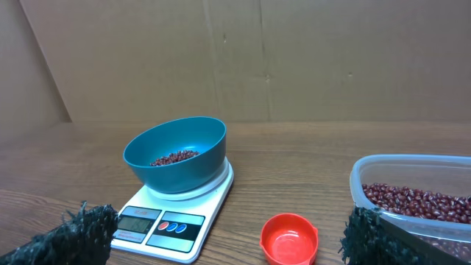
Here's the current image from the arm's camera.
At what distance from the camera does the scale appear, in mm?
roughly 339 millimetres
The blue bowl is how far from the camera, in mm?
roughly 466 millimetres
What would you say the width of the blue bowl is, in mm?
roughly 138 millimetres
